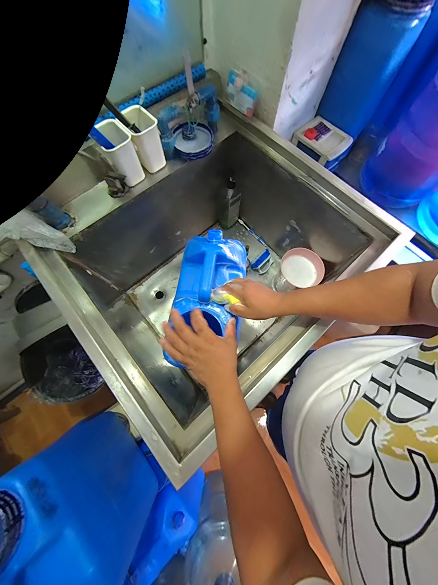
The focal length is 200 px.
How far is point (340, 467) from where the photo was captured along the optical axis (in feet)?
0.729

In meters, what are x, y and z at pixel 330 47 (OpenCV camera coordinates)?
(0.287, -0.633, 0.493)

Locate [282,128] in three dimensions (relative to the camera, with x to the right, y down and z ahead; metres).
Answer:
(0.195, -0.504, 0.596)

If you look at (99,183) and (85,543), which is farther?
(99,183)

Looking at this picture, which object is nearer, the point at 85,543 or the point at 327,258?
the point at 85,543

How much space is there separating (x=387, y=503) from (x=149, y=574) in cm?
95.2

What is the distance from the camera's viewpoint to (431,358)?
0.591 ft

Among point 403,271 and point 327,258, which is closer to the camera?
point 403,271

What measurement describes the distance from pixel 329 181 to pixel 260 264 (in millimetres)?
384

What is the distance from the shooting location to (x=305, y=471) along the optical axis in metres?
0.272

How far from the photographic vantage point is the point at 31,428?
111.8 centimetres

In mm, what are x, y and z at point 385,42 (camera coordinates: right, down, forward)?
(434, -653, 495)

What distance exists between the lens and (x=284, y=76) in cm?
45.8

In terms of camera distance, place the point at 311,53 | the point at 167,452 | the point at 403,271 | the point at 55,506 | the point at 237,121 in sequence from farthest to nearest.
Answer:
the point at 237,121 → the point at 311,53 → the point at 55,506 → the point at 167,452 → the point at 403,271

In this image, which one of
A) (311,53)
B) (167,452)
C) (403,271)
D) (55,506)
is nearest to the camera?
(403,271)

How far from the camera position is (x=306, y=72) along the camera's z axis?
1.656 ft

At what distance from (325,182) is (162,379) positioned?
652 millimetres

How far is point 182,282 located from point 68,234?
30.8 centimetres

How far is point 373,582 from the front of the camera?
0.483 ft

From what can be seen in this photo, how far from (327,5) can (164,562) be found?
61.75 inches

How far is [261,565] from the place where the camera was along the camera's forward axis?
218mm

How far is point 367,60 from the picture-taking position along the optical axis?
0.543 meters

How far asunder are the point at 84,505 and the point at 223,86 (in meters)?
1.106
